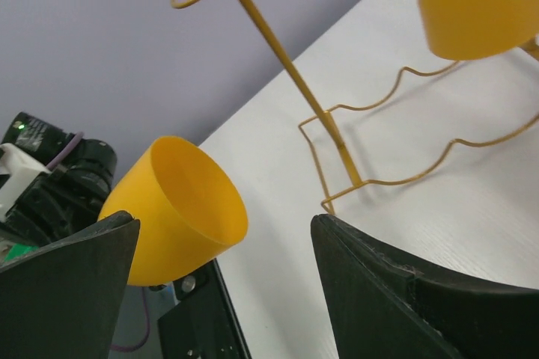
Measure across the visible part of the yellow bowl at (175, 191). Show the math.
Real size ≈ 7.4 cm
Edge pixels: (136, 163), (200, 265)
Size in the image = √((200 − 136)² + (265 − 163)²) = 120 px
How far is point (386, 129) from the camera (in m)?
0.478
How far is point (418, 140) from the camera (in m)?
0.439
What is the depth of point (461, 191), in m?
0.374
